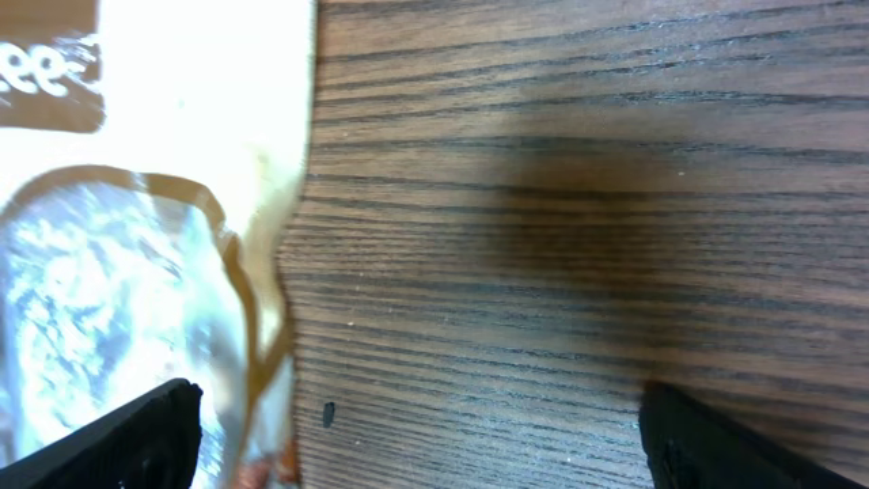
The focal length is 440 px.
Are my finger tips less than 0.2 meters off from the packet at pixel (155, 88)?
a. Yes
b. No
a
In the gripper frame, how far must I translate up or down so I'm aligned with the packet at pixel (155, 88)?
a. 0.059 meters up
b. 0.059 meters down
a
